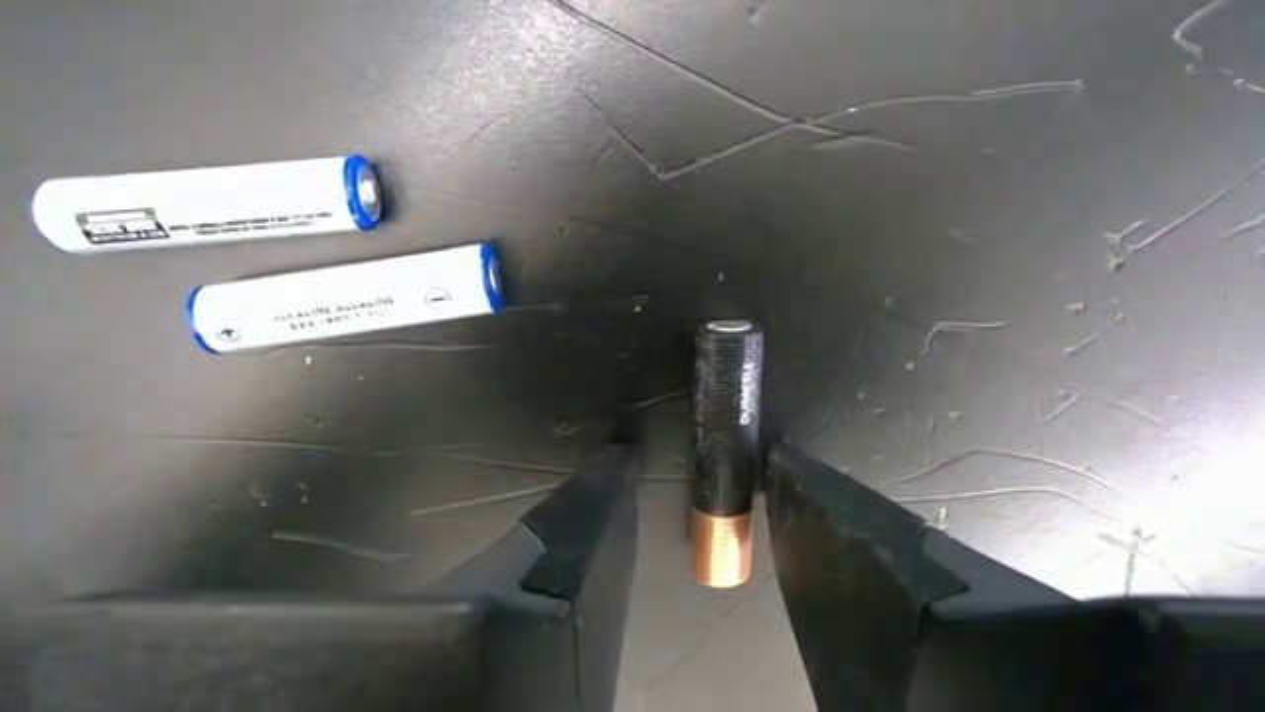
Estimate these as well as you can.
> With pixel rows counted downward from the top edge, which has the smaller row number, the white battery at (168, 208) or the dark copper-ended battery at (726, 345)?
The white battery
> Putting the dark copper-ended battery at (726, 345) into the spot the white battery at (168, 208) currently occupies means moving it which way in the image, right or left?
Left
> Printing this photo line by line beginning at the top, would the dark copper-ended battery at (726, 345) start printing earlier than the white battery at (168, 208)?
No
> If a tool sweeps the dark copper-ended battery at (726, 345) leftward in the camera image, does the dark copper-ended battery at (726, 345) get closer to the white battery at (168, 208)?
Yes
